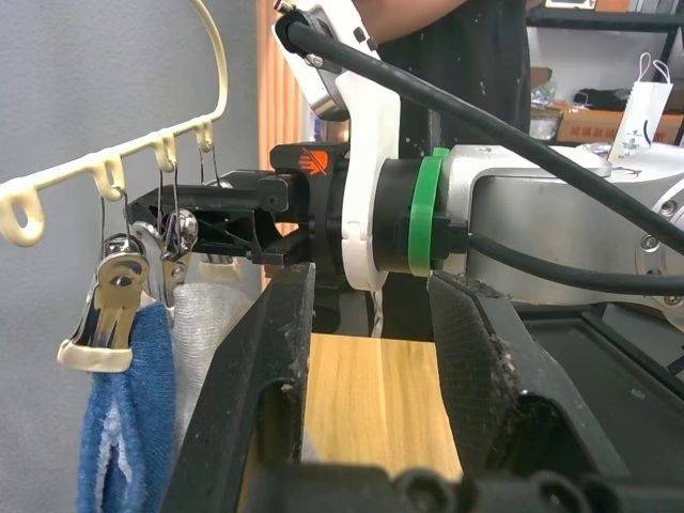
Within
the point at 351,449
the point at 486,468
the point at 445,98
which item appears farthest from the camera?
the point at 351,449

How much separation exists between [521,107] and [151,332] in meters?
0.763

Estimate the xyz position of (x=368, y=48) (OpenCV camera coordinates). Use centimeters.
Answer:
(1.0, -7.1, 14.4)

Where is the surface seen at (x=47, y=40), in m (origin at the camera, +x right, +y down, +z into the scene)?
(-0.302, -0.222, 0.428)

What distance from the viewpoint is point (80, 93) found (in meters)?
0.462

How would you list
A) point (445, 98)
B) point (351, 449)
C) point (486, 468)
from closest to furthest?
point (486, 468) < point (445, 98) < point (351, 449)

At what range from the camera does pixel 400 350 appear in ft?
1.806

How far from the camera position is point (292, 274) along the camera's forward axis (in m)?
0.092

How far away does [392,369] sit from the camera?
1.696 ft

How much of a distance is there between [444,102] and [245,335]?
86mm

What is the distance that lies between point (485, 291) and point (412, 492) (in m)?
0.047

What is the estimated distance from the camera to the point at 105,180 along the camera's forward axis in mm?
141

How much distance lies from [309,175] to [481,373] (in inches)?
4.06

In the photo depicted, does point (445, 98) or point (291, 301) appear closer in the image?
point (291, 301)

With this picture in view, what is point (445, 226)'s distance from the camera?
14.4 centimetres

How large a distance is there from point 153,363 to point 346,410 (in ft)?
1.175

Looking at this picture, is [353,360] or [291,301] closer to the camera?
[291,301]

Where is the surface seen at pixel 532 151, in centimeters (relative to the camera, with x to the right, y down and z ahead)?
(5.4, -2.9, 11.8)

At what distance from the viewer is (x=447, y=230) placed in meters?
0.144

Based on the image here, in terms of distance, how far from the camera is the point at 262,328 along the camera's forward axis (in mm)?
73

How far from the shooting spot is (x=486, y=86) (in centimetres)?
70.3

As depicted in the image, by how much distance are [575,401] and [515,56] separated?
787 mm
